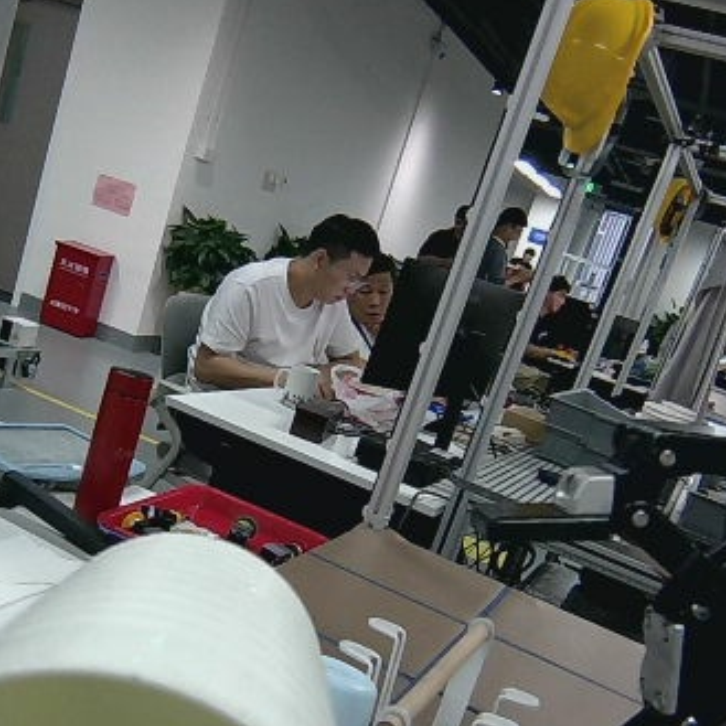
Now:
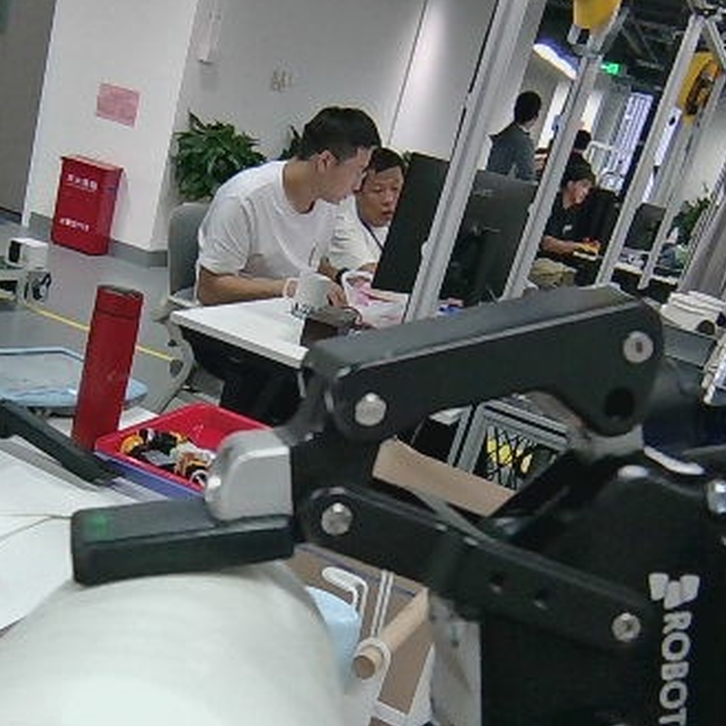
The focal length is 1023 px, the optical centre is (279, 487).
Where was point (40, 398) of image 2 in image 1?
[44, 471]
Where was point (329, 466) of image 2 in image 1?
moved
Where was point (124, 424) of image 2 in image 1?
[126, 500]
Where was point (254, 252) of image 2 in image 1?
[253, 342]
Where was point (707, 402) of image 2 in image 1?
moved
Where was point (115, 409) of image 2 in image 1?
[119, 485]
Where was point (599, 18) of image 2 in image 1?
[588, 144]
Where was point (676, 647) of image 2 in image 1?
moved
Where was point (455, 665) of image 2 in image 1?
moved
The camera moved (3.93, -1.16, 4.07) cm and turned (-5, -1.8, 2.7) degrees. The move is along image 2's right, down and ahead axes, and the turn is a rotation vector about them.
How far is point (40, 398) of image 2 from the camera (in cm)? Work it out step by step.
Same point in image 1: (44, 471)
Lens distortion: small
Corrected for the turn = (44, 471) rotated by (5, 1.8, -2.7) degrees = (74, 392)
Shift in x = 74 − 40 = 34 px
Pixels from centre = 74 − 279 = -205 px
Depth = (focal length × move right − pixels from centre × move ahead) ÷ shift = (1023 × 3.93 − (-205) × 4.07) ÷ 34 = (4020.39 − (-834.35)) ÷ 34 = 4854.74 ÷ 34 = 142.8 cm
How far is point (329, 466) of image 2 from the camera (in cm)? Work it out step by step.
Same point in image 1: it moved, so can't triangulate
Estimated depth ≈ 17.7 cm
